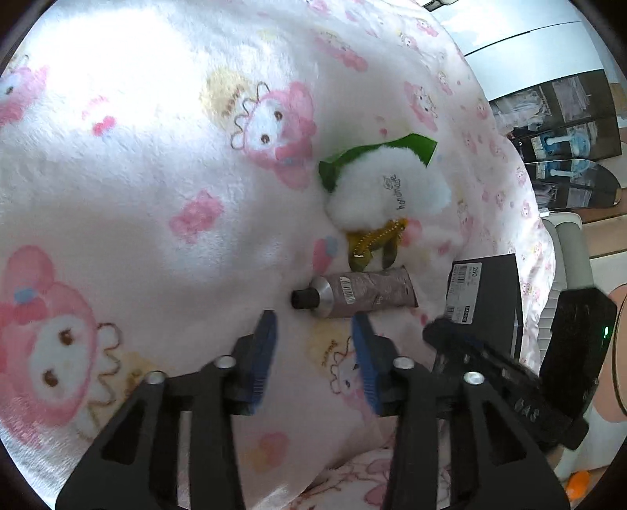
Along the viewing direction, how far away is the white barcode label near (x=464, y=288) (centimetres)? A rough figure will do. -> It's 29 cm away.
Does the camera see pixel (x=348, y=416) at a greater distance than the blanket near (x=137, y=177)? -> yep
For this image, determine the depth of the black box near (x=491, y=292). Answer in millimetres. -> That's 251 mm.
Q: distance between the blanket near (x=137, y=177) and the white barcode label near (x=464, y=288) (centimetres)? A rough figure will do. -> Roughly 37 cm.
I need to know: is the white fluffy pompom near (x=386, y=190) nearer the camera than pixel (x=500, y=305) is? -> yep
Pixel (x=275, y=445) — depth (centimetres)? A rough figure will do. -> Approximately 12 cm.
